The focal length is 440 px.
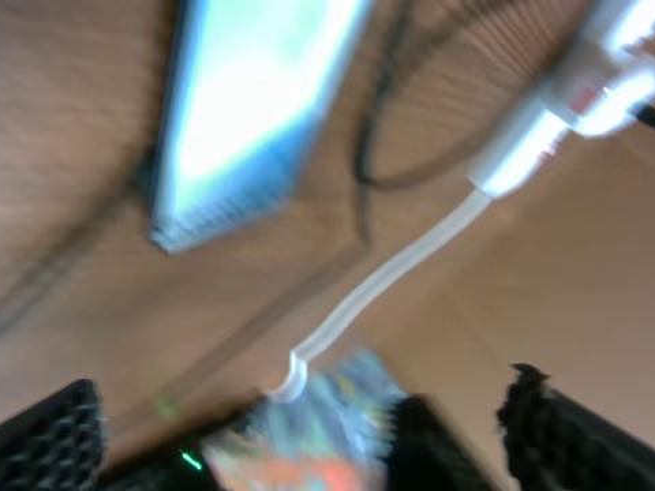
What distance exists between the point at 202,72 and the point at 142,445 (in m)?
0.436

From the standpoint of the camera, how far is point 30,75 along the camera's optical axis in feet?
0.361

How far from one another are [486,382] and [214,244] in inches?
28.86

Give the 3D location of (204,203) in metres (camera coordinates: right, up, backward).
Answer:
(-0.051, 0.017, -0.179)

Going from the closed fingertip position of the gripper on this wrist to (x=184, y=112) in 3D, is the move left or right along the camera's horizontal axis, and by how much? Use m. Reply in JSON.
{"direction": "left", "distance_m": 0.036}

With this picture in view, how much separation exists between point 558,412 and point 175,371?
312mm

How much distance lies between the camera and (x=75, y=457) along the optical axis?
0.077 metres

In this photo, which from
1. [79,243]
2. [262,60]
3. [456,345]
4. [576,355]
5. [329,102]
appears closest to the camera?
[262,60]

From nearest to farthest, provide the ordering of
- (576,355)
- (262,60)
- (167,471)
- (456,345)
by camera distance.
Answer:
(262,60) → (167,471) → (576,355) → (456,345)

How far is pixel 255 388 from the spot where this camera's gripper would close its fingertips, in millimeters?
485

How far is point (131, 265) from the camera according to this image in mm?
200

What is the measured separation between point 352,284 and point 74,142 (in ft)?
1.132

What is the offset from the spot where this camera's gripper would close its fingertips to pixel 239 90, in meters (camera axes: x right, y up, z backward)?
(-0.020, 0.085, -0.050)

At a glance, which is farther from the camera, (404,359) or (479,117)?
(404,359)

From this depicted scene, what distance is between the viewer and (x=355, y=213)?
0.315 m

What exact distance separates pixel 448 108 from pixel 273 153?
14.1 centimetres

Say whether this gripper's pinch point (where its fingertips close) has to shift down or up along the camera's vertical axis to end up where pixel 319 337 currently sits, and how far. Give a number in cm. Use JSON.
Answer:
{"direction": "down", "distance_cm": 8.0}

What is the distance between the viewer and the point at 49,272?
0.555ft

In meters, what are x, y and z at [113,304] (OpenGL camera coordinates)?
(-0.108, -0.030, -0.215)

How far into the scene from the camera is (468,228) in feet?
1.901

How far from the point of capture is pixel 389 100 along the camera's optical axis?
0.230m

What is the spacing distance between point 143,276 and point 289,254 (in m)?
0.110

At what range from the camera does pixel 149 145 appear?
15.3 centimetres

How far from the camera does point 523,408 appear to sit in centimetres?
9.2

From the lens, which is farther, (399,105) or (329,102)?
(399,105)

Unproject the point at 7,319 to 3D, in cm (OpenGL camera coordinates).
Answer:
(-13.4, -3.1, -17.4)

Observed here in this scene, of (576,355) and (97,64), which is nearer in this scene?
(97,64)
